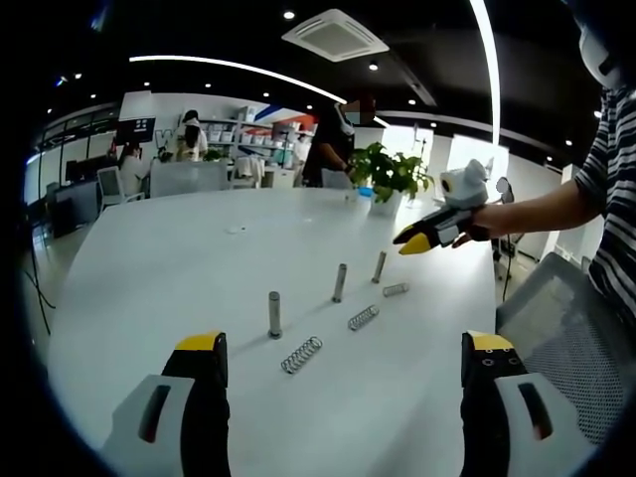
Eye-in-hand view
[request] is the spot at pixel (172, 261) nearer to camera compared to the spot at pixel (270, 162)
[reply] yes
[request] In this image, which is closer: the spot at pixel (452, 151) or the spot at pixel (426, 315)?
[reply] The spot at pixel (426, 315), it seems.
[request] Depth of the spot at pixel (234, 138) from the viewer? No need to be exact.
[reply] Somewhere near 389 cm.
[request] Would you say the spot at pixel (292, 387) or the spot at pixel (344, 218) is farther from the camera?
[reply] The spot at pixel (344, 218) is the more distant one.
[request] Distance, the spot at pixel (426, 315) to the spot at pixel (270, 162)? No need to be exact.
[reply] Estimated: 440 cm.
[request] Now find how far the spot at pixel (172, 261) is from the spot at pixel (452, 151). No need to be exact.
[reply] Somewhere around 465 cm.
[request] Quick check: how far is the spot at pixel (292, 387) from the spot at pixel (234, 138)? No need to be exact.
[reply] Roughly 504 cm.
